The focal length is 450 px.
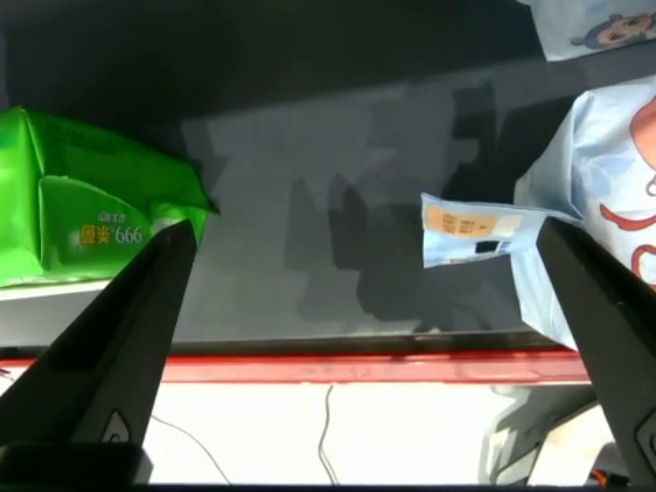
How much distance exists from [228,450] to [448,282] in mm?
1199

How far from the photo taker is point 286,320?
0.761 feet

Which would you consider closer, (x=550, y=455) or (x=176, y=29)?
(x=176, y=29)

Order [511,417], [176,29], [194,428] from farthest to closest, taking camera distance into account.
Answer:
[194,428]
[511,417]
[176,29]

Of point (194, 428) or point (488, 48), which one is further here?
point (194, 428)

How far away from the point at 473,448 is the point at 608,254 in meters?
1.118

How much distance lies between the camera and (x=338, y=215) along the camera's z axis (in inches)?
9.14

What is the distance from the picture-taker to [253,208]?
0.246 metres

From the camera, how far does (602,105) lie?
11.0 cm

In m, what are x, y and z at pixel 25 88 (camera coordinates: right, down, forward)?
(-0.206, -0.107, 0.309)

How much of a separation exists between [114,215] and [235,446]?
1183mm

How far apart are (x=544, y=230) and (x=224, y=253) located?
0.565ft

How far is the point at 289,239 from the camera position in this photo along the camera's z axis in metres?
0.238

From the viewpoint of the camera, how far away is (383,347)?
0.225 meters

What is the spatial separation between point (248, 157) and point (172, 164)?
1.58 inches

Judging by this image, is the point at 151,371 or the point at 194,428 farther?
the point at 194,428

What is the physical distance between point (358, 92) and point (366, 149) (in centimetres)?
3.2

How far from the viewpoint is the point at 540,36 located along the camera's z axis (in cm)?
21.1

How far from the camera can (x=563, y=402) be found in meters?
0.969

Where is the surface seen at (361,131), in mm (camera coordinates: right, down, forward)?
(18, -60, 235)

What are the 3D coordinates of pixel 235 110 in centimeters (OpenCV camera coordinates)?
(-5.2, -7.8, 25.8)

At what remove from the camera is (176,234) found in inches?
4.77

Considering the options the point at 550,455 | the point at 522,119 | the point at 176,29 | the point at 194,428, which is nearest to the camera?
the point at 522,119
